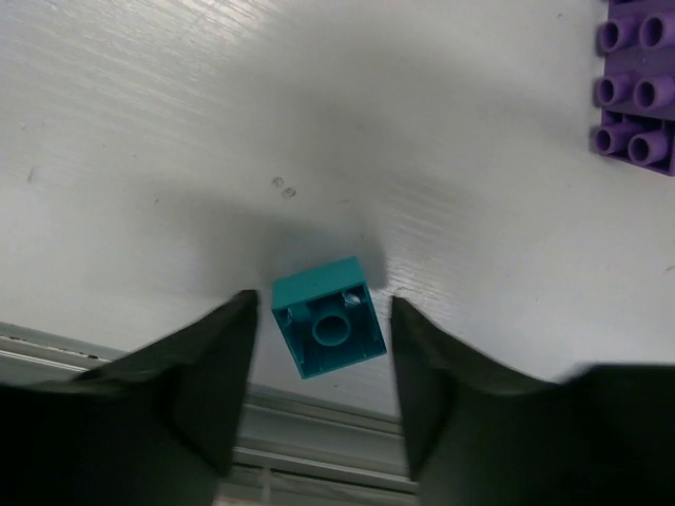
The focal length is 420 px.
Can I get the width of the small square teal brick at (322, 305) (millimeters)? Number only.
Answer: 31
distance camera the purple brick at (636, 39)
Give it in millimeters. Number only.
Answer: 119
